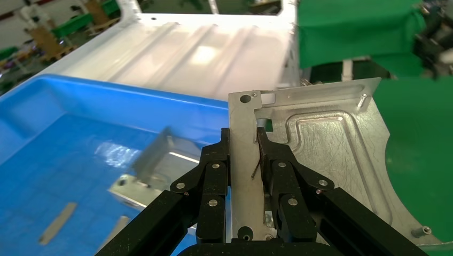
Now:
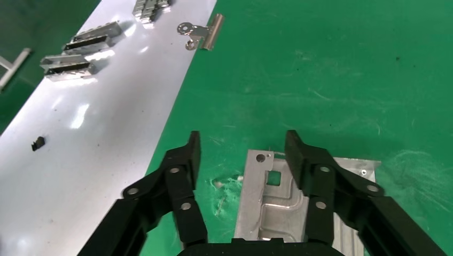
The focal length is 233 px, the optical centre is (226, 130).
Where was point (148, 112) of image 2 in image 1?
out of view
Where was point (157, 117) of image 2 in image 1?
out of view
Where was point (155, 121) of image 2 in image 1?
out of view
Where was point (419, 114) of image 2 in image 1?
out of view
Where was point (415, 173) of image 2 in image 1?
out of view
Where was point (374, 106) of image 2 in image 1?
out of view
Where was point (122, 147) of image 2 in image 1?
out of view
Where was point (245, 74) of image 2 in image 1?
out of view
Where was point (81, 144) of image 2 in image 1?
out of view
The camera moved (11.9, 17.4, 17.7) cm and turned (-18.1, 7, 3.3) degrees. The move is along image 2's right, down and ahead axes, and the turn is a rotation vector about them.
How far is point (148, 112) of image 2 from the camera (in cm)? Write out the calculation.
In image 1: out of view, so can't triangulate
Depth ≈ 43.0 cm
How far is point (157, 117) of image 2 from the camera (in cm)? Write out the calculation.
In image 1: out of view, so can't triangulate
Depth ≈ 42.0 cm
